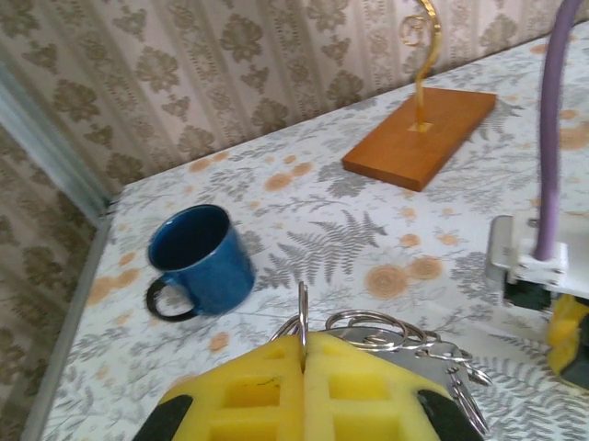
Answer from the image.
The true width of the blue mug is 85 mm.
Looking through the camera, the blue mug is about 346 mm away.
